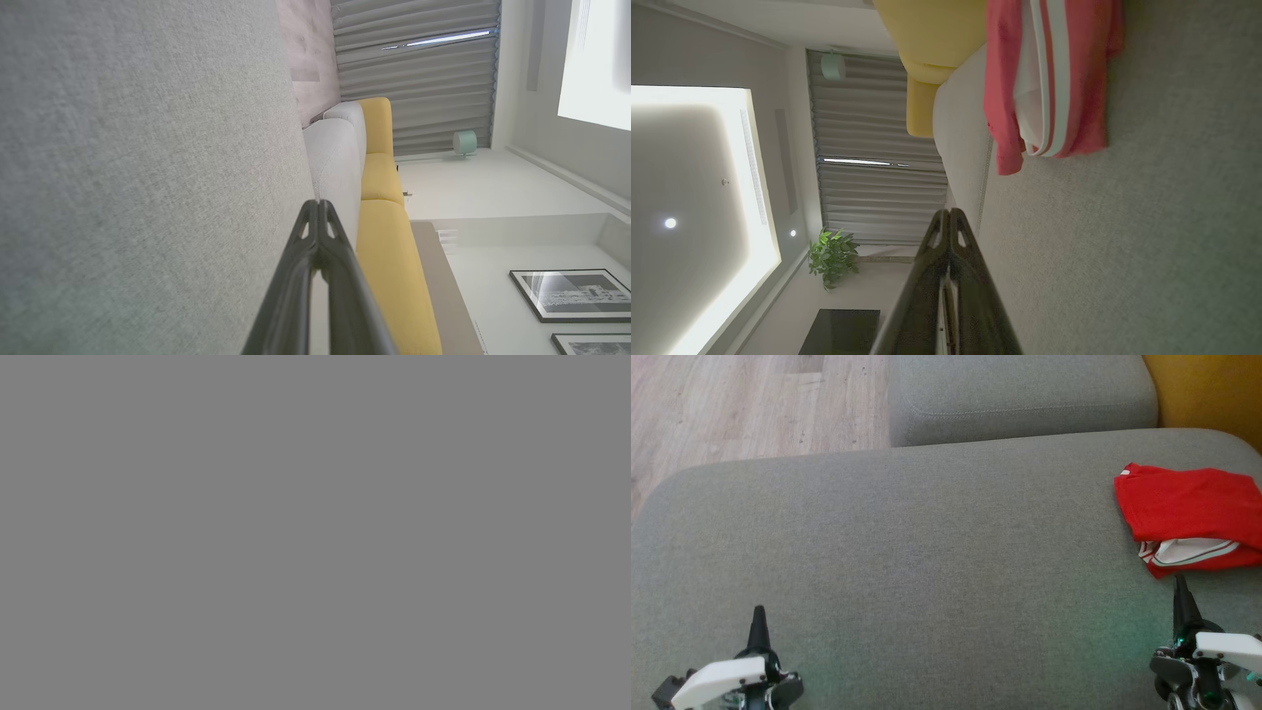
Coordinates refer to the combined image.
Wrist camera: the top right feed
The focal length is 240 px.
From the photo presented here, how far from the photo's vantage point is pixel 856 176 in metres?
3.803

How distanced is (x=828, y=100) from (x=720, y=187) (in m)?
1.694

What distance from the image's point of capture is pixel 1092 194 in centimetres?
15.9

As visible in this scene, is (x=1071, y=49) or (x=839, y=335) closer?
(x=1071, y=49)

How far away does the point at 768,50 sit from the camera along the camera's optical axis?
2743mm

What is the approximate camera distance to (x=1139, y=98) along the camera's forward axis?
0.423ft

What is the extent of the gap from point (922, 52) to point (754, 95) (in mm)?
2574

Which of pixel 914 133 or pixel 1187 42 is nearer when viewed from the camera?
pixel 1187 42

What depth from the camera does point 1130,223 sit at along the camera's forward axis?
13.2 centimetres

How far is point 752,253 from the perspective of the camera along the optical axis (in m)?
2.920

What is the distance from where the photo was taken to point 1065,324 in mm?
177

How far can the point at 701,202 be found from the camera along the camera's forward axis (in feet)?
7.163

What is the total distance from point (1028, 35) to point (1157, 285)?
0.154 meters

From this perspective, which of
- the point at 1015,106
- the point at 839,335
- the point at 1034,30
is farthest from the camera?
the point at 839,335

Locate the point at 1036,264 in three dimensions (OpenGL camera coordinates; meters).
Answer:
(0.081, -0.061, -0.220)

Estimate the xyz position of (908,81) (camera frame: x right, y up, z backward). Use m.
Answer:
(-0.409, 1.245, -2.604)

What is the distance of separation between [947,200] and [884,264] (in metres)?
1.364
